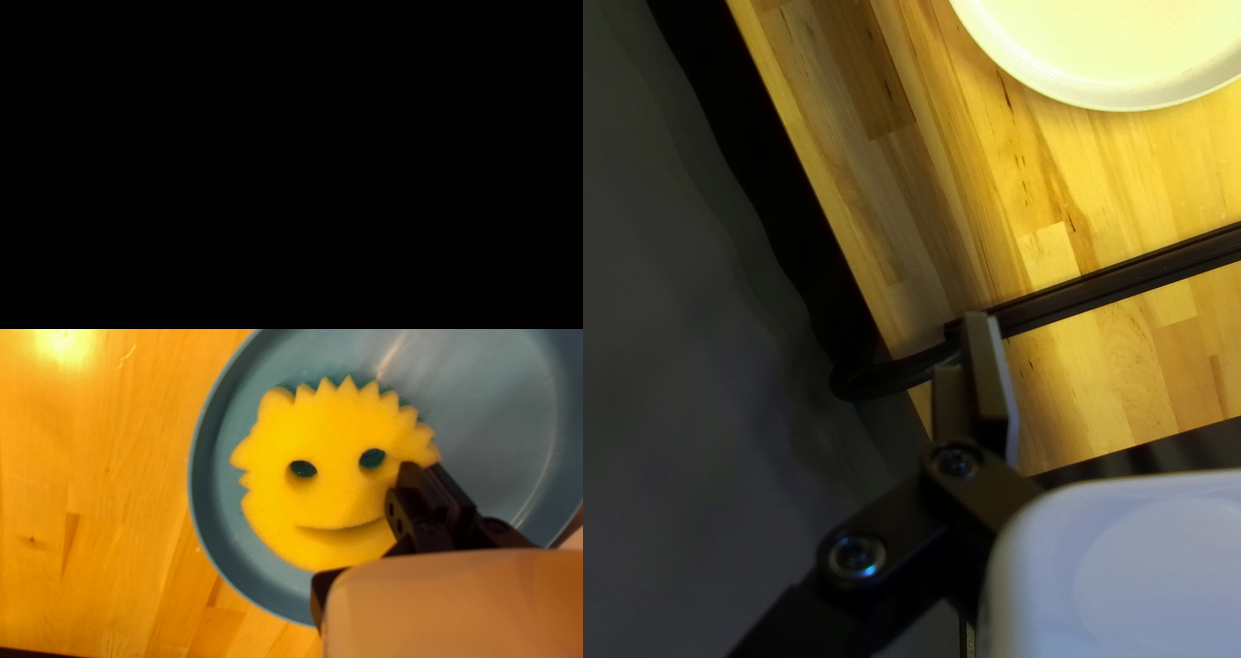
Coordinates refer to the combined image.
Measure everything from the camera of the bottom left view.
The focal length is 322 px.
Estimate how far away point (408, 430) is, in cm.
14.4
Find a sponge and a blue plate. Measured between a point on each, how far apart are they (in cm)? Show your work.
Sponge: pixel (328, 439), depth: about 14.7 cm
Blue plate: pixel (486, 402), depth: about 19.2 cm
Offset across the image: about 10.4 cm
Depth offset = 19.2 - 14.7 = 4.5 cm
Distance = sqrt(offset across the image^2 + depth offset^2) = sqrt(10.4^2 + 4.5^2) = 11.3 cm
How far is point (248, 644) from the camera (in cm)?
29.3
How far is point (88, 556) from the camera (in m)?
0.225
